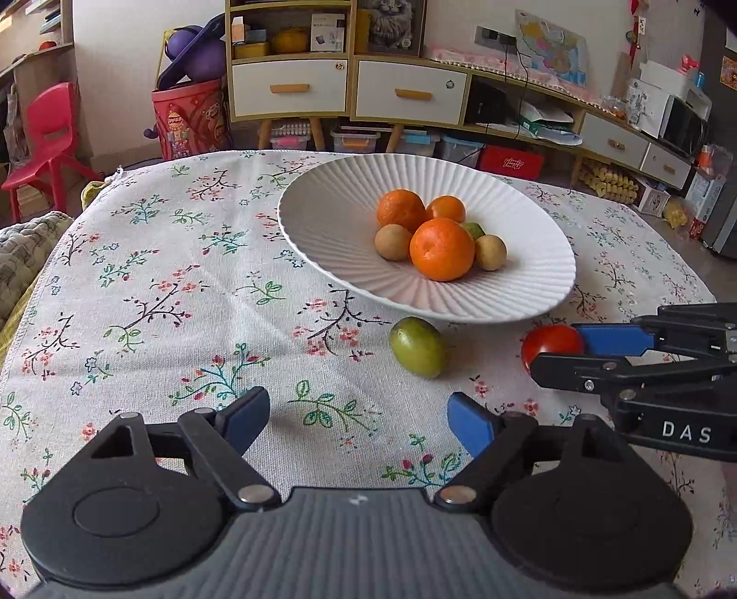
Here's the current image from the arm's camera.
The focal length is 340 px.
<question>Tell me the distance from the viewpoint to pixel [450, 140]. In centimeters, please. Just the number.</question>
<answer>112.1</answer>
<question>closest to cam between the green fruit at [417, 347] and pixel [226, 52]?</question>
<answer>green fruit at [417, 347]</answer>
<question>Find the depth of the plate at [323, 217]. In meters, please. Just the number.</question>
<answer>0.235</answer>
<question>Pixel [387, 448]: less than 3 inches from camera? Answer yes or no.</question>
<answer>No.</answer>
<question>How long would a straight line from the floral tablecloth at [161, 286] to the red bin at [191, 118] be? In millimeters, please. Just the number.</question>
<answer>1020</answer>
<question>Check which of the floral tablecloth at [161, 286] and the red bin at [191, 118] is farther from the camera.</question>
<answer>red bin</answer>
